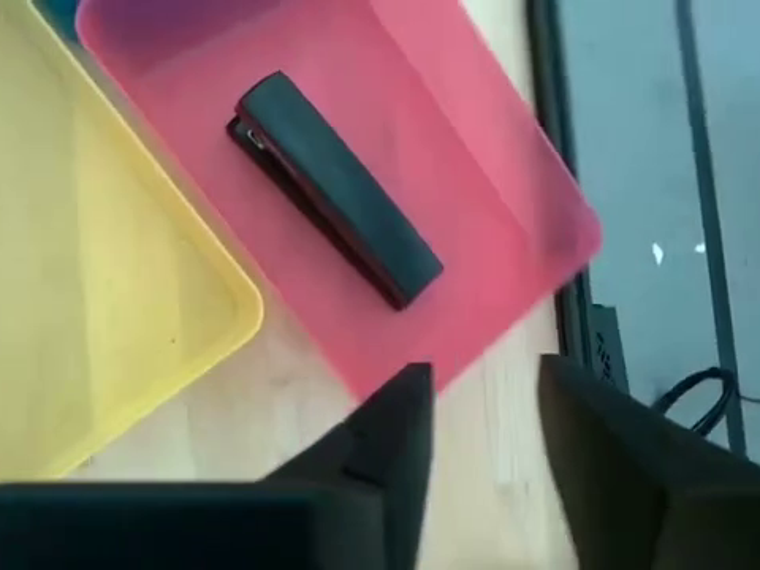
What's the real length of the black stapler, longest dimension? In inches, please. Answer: about 5.6 inches
